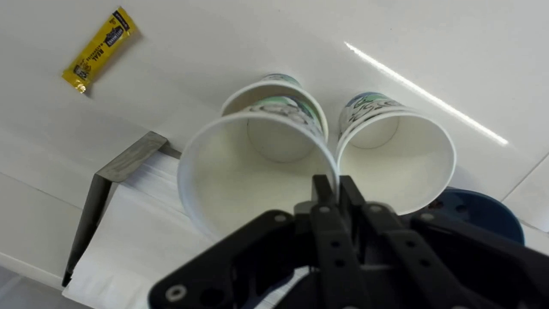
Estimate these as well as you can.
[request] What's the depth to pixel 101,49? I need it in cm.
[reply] The camera is 33.2 centimeters from pixel 101,49.
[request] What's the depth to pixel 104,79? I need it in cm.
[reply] The camera is 35.5 centimeters from pixel 104,79.
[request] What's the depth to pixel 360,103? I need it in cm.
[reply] The camera is 29.0 centimeters from pixel 360,103.
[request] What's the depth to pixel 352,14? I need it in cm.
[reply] The camera is 30.4 centimeters from pixel 352,14.
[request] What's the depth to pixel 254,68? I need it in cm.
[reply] The camera is 33.5 centimeters from pixel 254,68.
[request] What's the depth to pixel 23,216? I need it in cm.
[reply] The camera is 39.6 centimeters from pixel 23,216.
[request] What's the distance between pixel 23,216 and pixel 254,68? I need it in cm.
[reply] Estimated: 34.5 centimeters.
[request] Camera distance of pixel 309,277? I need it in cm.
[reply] It's roughly 9.4 centimeters from the lens.
